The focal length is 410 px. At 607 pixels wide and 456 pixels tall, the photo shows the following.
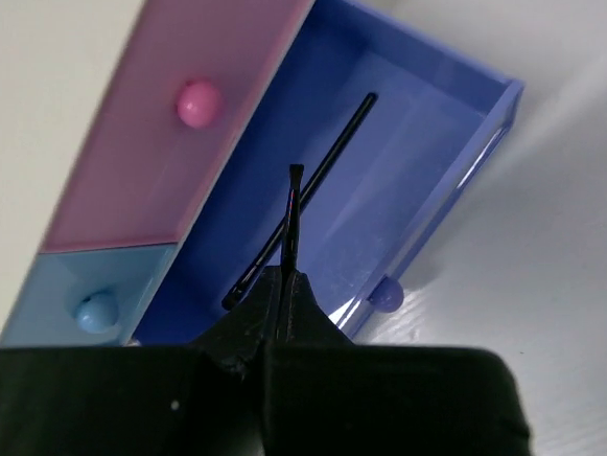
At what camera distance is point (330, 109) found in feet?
0.881

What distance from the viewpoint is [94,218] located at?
16.5cm

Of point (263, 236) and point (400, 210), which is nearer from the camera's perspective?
point (400, 210)

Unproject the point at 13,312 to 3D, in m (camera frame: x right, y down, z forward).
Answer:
(-0.116, 0.034, 0.161)

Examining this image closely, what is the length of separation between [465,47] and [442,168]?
71mm

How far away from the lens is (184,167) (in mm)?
190

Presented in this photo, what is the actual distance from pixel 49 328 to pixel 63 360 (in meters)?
0.180

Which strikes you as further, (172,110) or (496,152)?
(496,152)

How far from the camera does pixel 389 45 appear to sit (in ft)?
0.714

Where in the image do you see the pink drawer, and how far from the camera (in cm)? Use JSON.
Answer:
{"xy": [179, 136], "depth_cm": 17.5}

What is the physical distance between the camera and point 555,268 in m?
0.217

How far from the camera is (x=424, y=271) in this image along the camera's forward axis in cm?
24.7

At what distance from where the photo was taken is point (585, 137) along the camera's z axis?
0.694ft

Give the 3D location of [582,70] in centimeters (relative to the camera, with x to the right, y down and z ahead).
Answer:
(14.5, -8.2, 21.2)

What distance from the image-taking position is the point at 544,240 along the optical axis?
0.220 meters

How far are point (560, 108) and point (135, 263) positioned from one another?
235 millimetres

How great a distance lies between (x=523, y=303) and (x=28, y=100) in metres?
0.252

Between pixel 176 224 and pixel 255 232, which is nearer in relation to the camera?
pixel 176 224

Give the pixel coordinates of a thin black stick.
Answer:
(294, 214)
